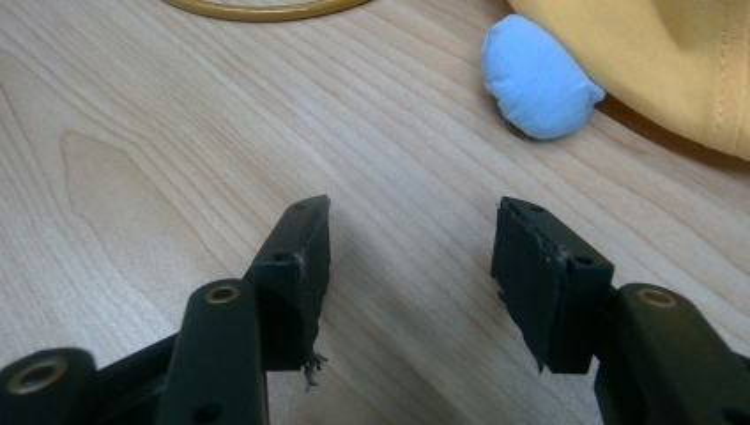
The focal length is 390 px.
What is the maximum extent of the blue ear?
4.3 centimetres

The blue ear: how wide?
2.7 centimetres

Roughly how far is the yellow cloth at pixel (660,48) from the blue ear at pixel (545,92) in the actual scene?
3.6 centimetres

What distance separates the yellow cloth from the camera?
11.6 centimetres

